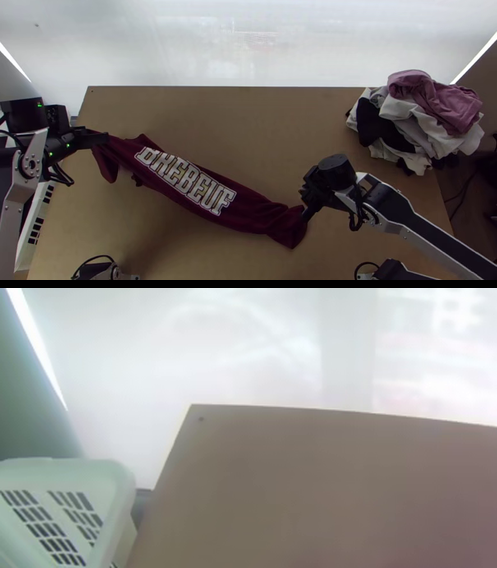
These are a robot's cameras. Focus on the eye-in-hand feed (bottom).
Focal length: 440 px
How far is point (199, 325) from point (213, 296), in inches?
2.4 in
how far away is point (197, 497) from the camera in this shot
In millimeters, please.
472 mm
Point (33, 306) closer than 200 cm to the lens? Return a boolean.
true
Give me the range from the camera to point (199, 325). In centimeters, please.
65.3 cm
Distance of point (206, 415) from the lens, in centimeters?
56.5 cm
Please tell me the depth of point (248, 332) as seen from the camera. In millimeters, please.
639 mm
